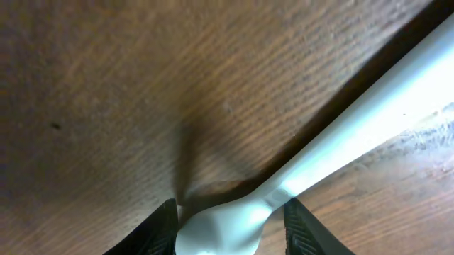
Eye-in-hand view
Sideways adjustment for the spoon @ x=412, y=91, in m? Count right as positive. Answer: +0.055
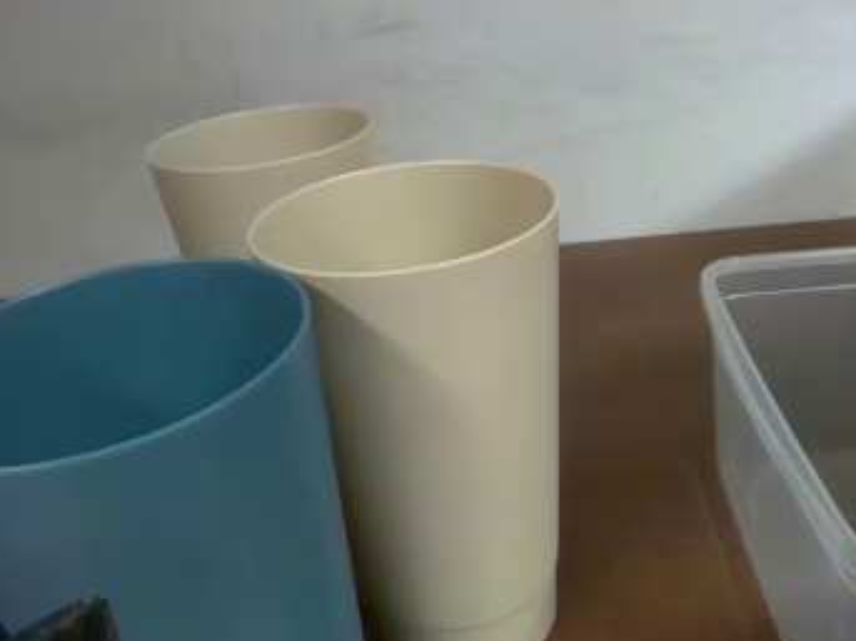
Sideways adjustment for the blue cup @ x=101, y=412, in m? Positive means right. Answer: -0.116
